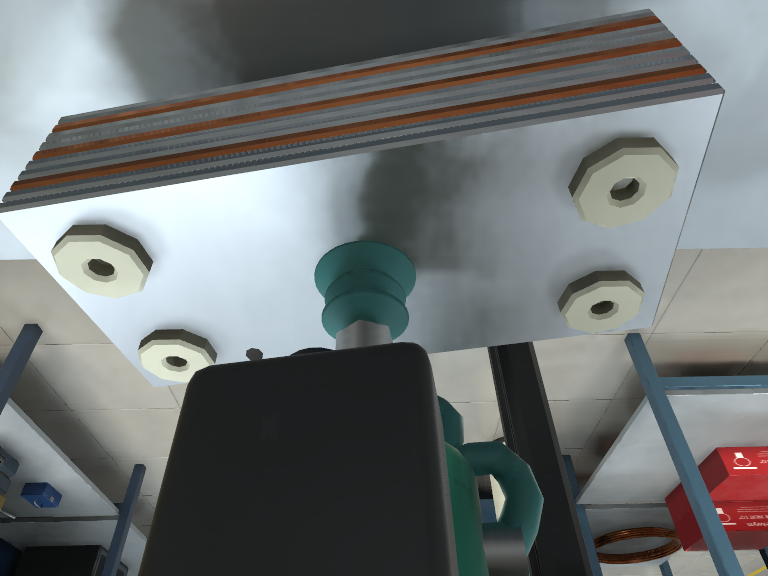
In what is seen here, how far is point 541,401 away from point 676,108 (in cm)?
102.2

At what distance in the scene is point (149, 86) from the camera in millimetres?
165

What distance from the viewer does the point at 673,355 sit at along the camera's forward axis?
1821mm

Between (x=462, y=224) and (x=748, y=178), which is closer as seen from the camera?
(x=462, y=224)

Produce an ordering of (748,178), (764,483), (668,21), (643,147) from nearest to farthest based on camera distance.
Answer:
(643,147) < (668,21) < (748,178) < (764,483)

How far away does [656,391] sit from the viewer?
1.57m

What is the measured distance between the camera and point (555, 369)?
1.87 metres

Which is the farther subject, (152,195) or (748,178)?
(748,178)

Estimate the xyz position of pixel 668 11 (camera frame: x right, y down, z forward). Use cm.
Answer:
(8.0, -7.8, 15.2)

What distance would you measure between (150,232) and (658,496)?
8.184 ft

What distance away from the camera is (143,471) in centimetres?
232.8

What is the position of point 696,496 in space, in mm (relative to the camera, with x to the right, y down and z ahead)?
(791, 528, 1366)

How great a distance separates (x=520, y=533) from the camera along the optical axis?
0.08 m

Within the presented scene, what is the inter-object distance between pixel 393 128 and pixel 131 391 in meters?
2.05

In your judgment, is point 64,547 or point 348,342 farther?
point 64,547

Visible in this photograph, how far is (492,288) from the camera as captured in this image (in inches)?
5.41

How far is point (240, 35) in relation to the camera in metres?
0.15

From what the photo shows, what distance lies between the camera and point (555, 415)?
2.10m

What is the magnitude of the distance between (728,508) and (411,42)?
2.33 m

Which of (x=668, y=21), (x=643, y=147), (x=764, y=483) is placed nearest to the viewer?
(x=643, y=147)

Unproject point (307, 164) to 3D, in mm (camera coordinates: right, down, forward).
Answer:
(-15, -25, 109)

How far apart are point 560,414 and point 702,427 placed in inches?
19.59

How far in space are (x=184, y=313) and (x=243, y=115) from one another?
5.4 centimetres
